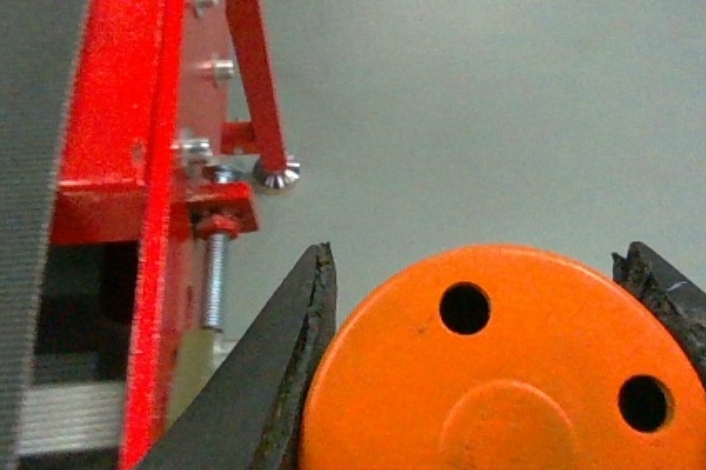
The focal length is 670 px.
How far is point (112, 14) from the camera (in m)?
0.276
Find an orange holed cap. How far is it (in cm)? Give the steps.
Position in the image: (502, 395)
Edges: (310, 393), (703, 393)
Apparent size = 703 - 310 = 393 px
Actual size ≈ 4.7 cm
Distance from the camera = focal length * actual size / apparent size = 670 * 4.7 / 393 = 8.0 cm
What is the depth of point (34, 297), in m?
0.211
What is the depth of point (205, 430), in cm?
6.7
